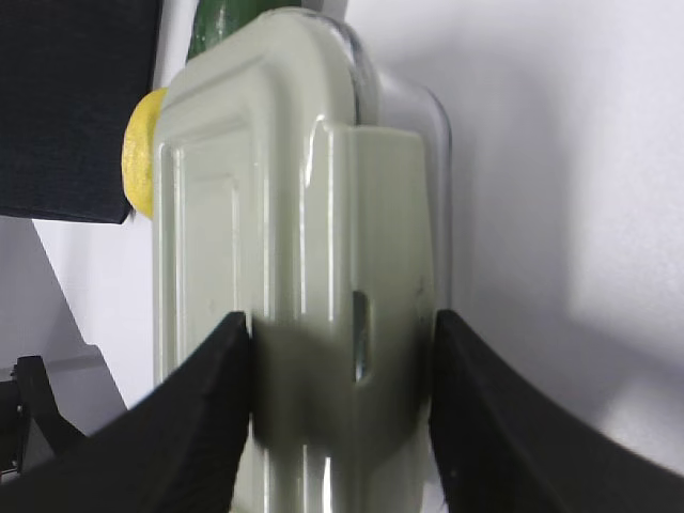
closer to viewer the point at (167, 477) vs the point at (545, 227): The point at (167, 477)
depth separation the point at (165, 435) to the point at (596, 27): 4.0 cm
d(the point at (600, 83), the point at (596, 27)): 1.2 cm
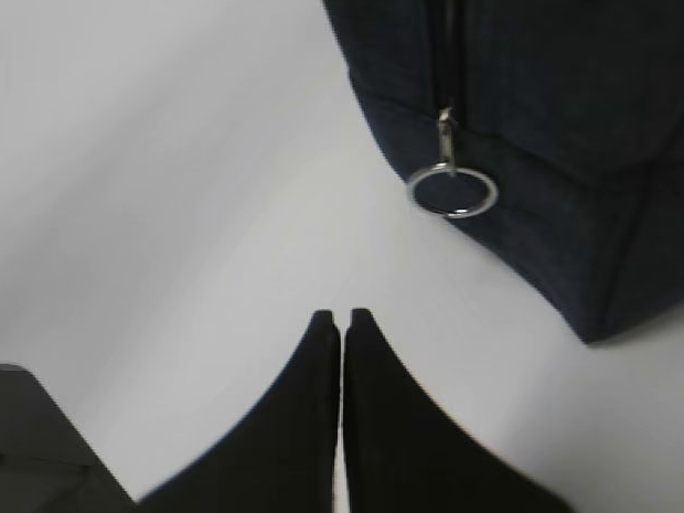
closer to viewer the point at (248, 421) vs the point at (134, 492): The point at (248, 421)
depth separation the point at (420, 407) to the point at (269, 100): 25.0 cm
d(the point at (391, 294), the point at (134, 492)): 14.7 cm
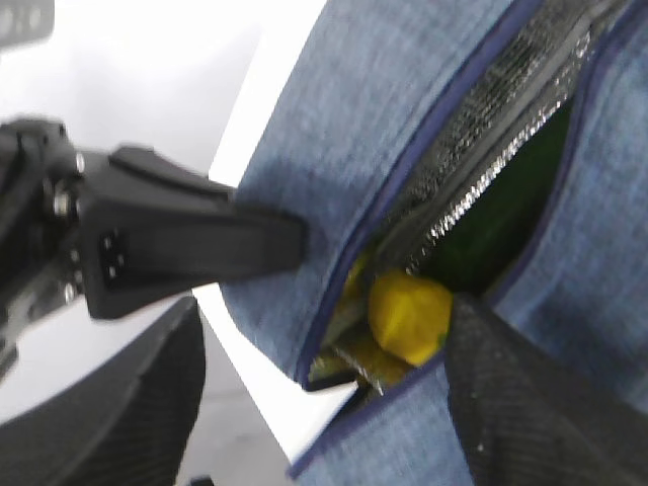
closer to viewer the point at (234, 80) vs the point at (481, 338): The point at (481, 338)
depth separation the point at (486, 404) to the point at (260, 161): 5.8 cm
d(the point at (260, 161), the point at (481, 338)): 8.5 cm
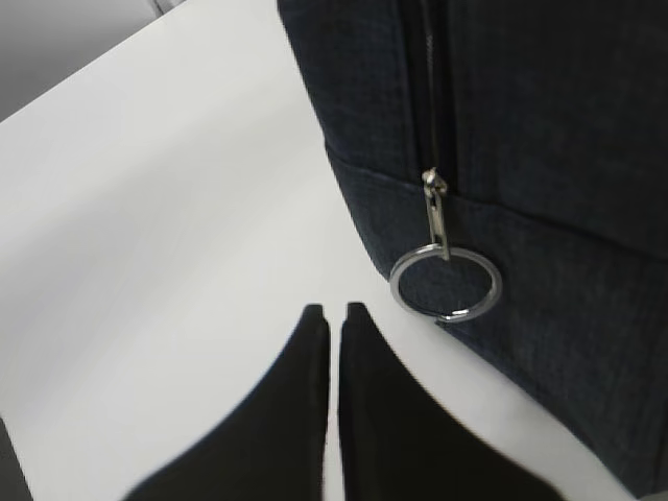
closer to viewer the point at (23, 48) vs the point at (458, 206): The point at (458, 206)
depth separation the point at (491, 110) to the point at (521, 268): 2.8 cm
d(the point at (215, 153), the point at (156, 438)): 20.8 cm
